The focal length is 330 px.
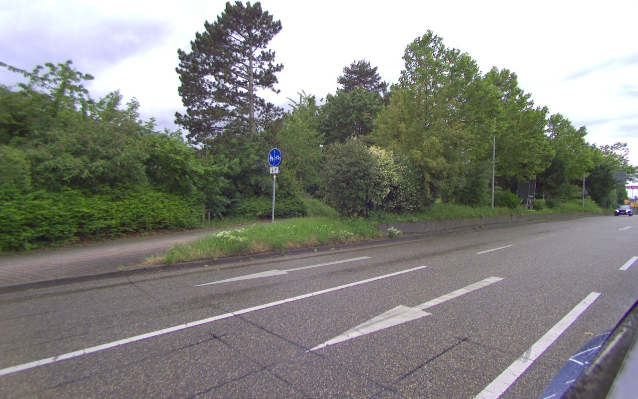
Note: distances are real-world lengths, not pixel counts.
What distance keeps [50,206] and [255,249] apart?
6.11 meters

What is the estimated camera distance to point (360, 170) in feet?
43.3

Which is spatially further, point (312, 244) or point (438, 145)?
point (438, 145)

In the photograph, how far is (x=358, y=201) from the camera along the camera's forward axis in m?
13.1

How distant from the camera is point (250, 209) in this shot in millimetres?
18758

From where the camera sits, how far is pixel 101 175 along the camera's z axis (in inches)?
427

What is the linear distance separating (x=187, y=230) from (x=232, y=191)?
5955 mm

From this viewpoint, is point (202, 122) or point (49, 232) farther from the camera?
point (202, 122)

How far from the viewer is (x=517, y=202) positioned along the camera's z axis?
78.3 ft

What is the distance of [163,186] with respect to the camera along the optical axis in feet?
45.0

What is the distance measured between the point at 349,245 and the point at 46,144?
1027 centimetres

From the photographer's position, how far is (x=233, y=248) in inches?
330

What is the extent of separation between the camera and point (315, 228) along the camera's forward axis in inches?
422

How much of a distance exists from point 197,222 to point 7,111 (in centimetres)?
778

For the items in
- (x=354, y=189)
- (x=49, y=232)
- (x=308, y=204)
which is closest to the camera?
(x=49, y=232)

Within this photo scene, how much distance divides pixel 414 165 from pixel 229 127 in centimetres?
1312

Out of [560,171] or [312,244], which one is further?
[560,171]

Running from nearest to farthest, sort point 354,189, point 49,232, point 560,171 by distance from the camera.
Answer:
1. point 49,232
2. point 354,189
3. point 560,171

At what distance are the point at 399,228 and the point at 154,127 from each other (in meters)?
11.7

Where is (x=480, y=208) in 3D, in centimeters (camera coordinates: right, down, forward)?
(1011, 78, 2010)

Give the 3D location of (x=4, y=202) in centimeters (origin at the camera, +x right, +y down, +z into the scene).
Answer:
(-803, 17, 854)

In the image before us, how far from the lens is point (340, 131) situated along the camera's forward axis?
135 feet

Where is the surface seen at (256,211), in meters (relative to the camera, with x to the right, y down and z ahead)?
(-3.31, 0.88, 18.75)
